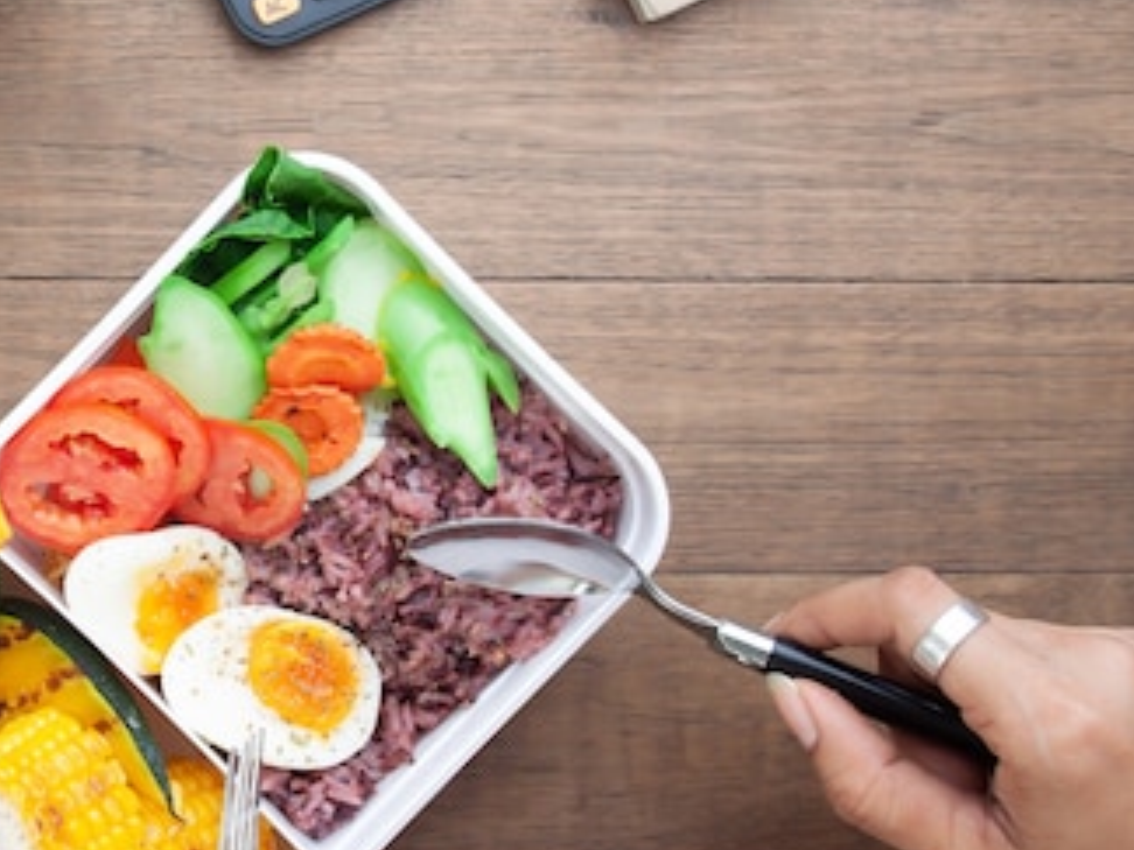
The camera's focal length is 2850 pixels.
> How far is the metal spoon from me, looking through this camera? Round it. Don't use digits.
Eighty centimetres
